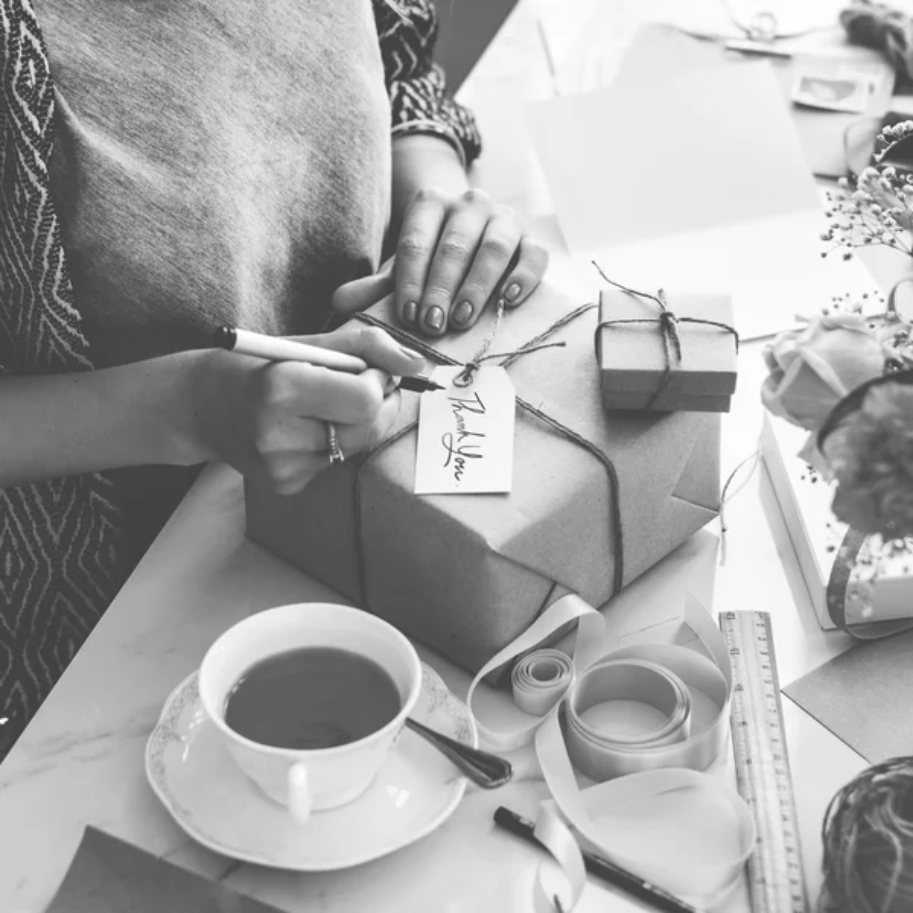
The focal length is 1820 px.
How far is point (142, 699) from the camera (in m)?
0.92
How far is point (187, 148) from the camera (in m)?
1.01
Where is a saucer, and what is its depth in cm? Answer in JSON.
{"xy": [329, 831], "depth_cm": 83.8}
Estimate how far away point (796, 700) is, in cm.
91.7
